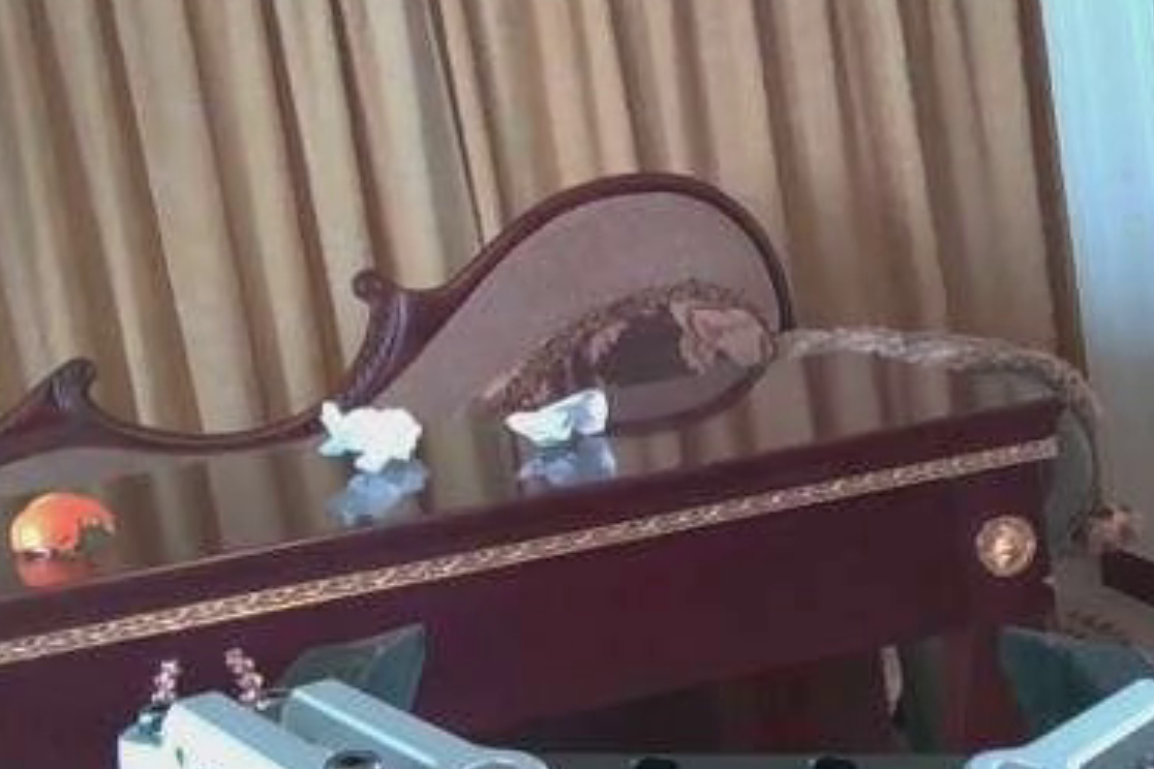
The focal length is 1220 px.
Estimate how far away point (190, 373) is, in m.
2.768
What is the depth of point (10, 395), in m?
2.676
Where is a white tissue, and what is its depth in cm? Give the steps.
Position in the image: (569, 417)
Endpoints: (519, 435), (605, 407)
Span in the image = √((605 - 519)² + (435 - 407)²) = 90 px
Actual span ≈ 7.0 cm
Distance from the camera = focal length × actual span / span in the image = 1220 × 7.0 / 90 = 94.9 cm
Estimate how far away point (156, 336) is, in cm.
274.3
